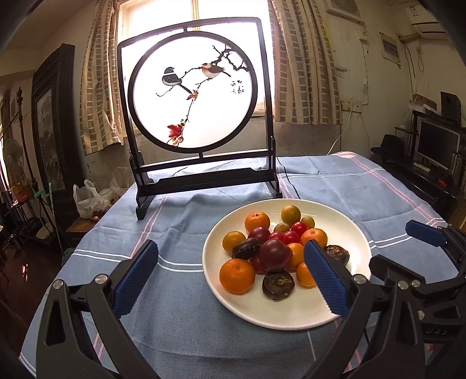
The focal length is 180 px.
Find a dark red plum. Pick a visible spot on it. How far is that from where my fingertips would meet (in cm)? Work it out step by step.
Where the fingertips would meet: pixel (230, 238), depth ≈ 13.1 cm
Dark red plum: pixel (275, 254), depth ≈ 19.5 cm
Forward = object depth − fingertip depth = 19.5 − 13.1 = 6.4 cm
Right of the fingertips ≈ 5.3 cm
Down from the fingertips ≈ 3.8 cm
Total distance = √(forward² + right² + down²) = √(6.4² + 5.3² + 3.8²) = 9.1 cm
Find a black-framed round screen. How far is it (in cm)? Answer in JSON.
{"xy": [192, 93], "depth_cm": 34.9}
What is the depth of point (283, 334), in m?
0.150
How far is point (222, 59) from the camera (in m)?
0.323
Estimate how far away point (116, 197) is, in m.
1.072
